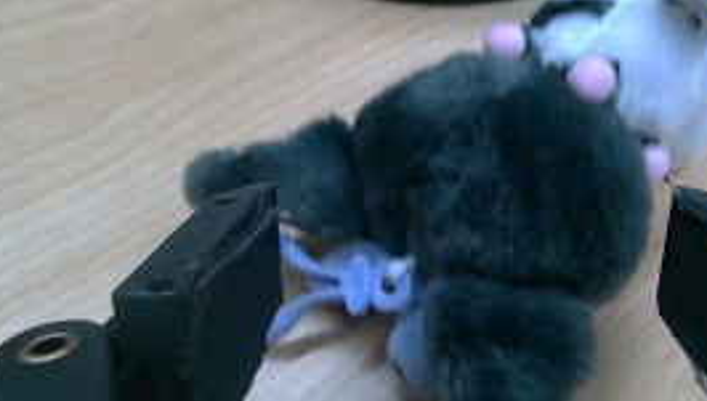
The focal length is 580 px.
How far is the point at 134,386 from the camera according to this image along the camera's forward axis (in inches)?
2.71

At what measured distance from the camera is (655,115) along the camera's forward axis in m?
0.12

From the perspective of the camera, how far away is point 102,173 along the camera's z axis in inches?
7.03

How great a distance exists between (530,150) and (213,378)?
0.227 ft

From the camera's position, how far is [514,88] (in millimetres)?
117

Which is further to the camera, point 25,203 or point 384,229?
point 25,203

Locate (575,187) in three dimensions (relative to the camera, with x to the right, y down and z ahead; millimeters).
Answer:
(43, -3, 107)

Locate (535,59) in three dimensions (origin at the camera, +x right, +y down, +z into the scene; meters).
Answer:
(0.042, -0.033, 0.129)

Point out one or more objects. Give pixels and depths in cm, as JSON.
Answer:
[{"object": "pale purple clip", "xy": [338, 280], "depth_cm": 13.2}, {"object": "plush toy", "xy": [493, 219], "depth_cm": 10.8}]

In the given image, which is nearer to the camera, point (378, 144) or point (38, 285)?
point (378, 144)

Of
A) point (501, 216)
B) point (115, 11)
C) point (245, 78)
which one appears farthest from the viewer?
point (115, 11)

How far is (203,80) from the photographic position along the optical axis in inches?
7.89

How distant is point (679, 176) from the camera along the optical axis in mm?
160

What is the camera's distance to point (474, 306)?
4.17 inches

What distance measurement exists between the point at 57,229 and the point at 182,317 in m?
0.12

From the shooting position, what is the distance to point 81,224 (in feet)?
0.55

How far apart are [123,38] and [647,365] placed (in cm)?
20.1

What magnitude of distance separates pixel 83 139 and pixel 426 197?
12.4 centimetres
